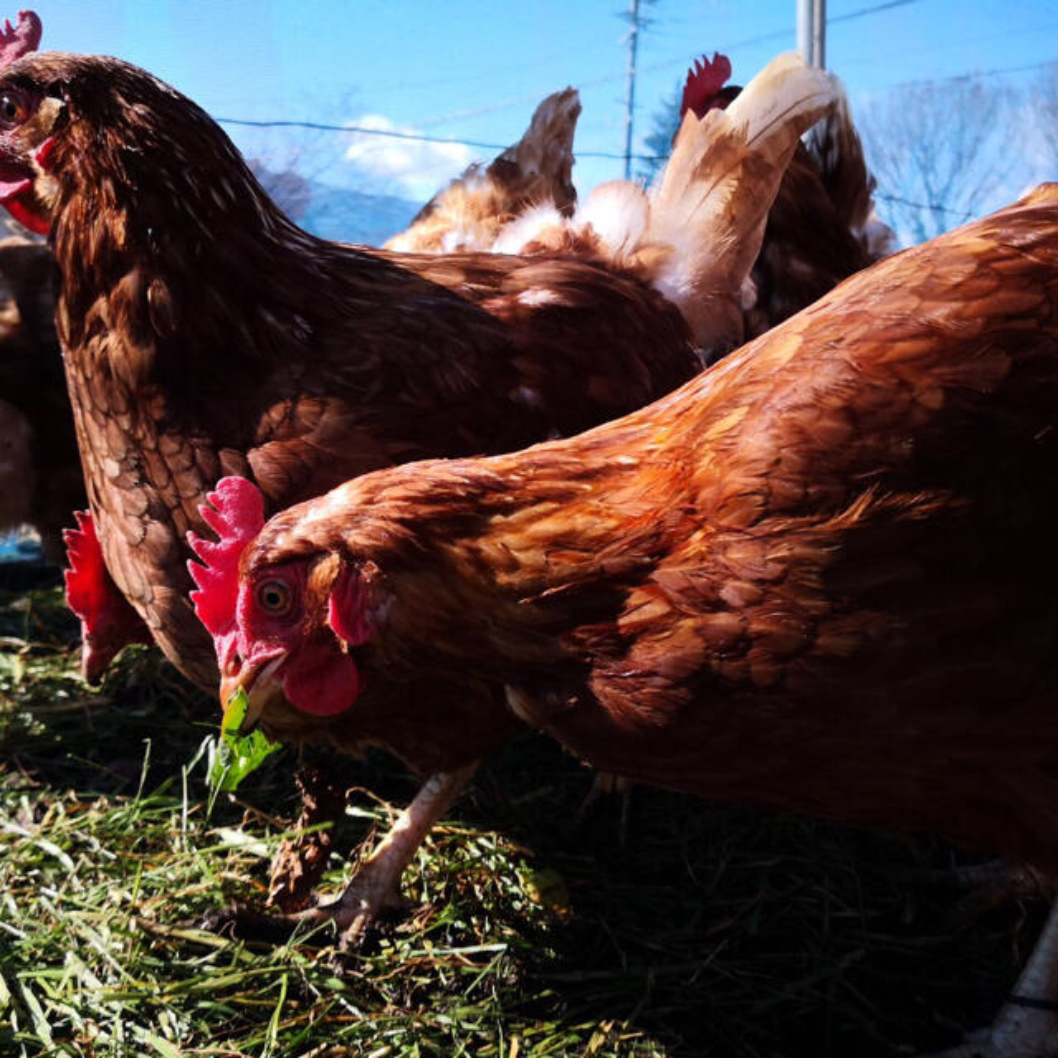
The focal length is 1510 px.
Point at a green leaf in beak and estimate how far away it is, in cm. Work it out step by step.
Location: (238, 748)
Edge pixels: (230, 792), (245, 691)
Apparent size = sqrt((245 - 230)^2 + (792 - 691)^2) = 102 px
True size ≈ 3.2 cm
Depth = focal length * true size / apparent size = 1510 * 3.2 / 102 = 47.4 cm
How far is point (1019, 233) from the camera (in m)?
0.41
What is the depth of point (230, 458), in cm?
48.6
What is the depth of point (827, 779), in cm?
39.9
